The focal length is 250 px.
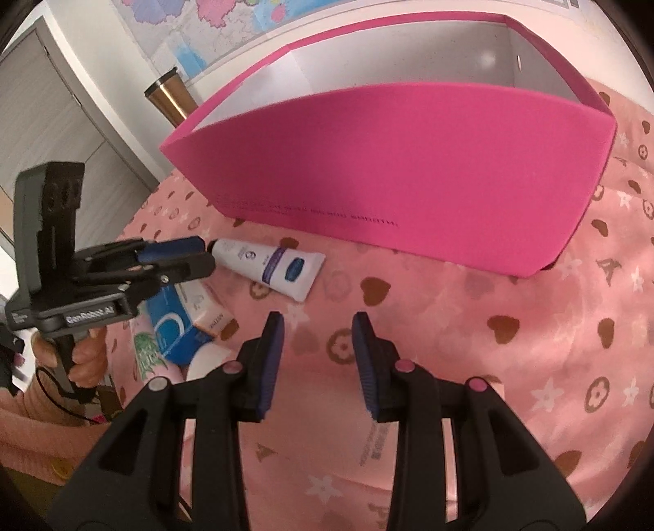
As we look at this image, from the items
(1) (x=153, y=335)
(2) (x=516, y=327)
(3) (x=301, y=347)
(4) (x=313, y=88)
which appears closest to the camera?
(2) (x=516, y=327)

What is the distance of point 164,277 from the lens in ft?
0.461

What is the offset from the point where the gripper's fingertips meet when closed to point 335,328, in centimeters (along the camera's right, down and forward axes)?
(1.0, 0.5, 1.2)

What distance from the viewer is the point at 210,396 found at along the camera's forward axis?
6.3cm

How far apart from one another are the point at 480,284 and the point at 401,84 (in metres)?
0.111

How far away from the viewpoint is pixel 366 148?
3.69 inches

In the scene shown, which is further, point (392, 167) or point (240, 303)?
point (240, 303)

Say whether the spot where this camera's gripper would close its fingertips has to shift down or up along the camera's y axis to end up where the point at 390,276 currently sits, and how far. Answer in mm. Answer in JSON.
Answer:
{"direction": "up", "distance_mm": 25}

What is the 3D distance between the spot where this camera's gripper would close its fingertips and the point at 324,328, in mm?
16

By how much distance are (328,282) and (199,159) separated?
13.2 centimetres

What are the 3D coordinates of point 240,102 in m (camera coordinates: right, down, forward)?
(-0.087, -0.175, 0.237)

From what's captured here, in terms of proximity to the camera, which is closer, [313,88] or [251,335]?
[251,335]

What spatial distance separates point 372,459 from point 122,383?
253 mm

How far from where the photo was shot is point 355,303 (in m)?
0.146

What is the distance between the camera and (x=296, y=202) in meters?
0.160

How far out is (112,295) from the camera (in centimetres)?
10.0

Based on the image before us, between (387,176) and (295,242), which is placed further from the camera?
(295,242)

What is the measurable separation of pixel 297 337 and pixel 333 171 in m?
0.097

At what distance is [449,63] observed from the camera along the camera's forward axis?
0.633 feet

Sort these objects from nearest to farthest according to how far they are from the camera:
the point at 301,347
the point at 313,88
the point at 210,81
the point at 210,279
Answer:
the point at 301,347, the point at 210,279, the point at 313,88, the point at 210,81

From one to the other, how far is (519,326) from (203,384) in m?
0.142

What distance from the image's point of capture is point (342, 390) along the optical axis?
4.67 inches

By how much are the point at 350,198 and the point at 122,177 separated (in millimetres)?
1498

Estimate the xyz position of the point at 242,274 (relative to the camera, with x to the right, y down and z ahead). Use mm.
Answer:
(-57, 14, 186)

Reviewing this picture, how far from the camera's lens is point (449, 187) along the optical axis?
0.089 meters

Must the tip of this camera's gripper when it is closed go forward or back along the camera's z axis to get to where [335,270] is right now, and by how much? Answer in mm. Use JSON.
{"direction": "forward", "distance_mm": 36}

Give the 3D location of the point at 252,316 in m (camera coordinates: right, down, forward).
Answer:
(-0.046, 0.042, 0.170)
